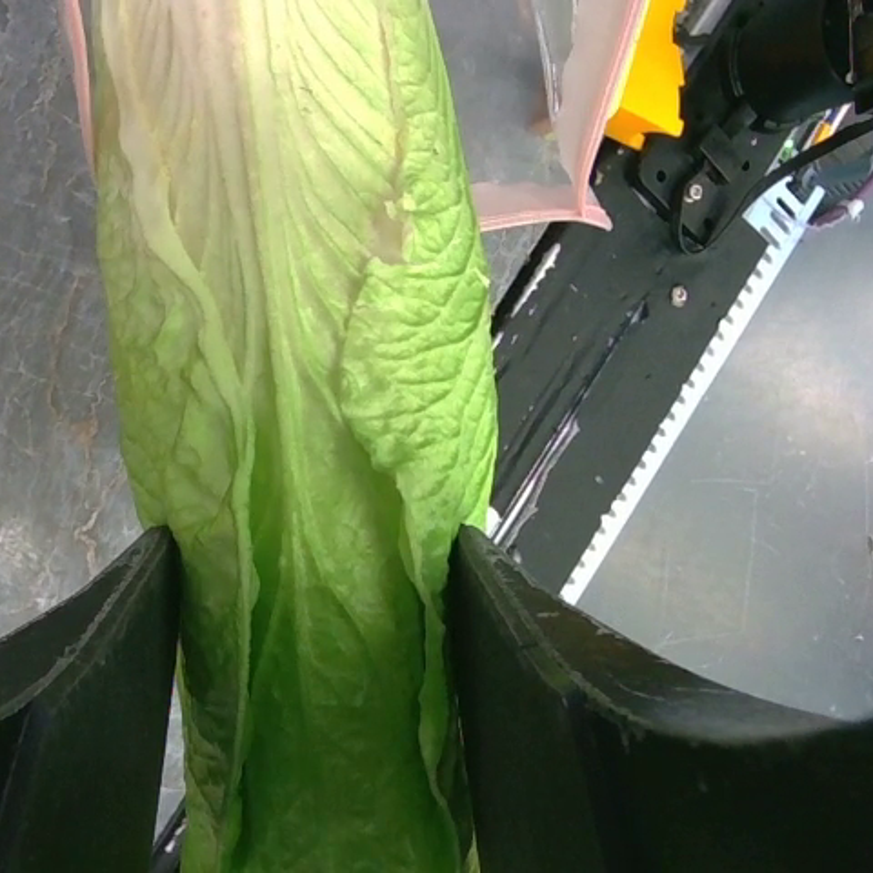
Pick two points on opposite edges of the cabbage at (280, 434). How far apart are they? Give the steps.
Physical size ≈ 6.9 cm
Edge pixels: (122, 444), (496, 421)
Size in the image = sqrt((496 - 122)^2 + (444 - 421)^2) = 375 px
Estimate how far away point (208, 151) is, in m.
0.14
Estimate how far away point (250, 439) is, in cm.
12.8
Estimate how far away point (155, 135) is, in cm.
13.9
